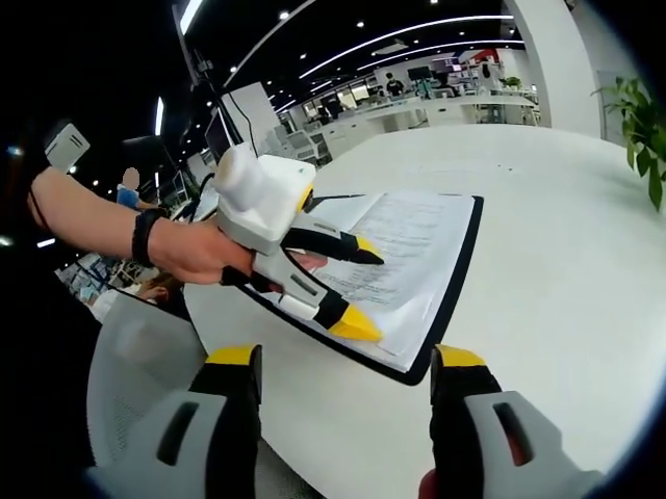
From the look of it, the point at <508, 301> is 0.171 metres from the camera.
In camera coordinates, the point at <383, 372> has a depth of 0.176 metres.
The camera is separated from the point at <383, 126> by 2.594 metres.
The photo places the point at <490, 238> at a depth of 0.243 metres.
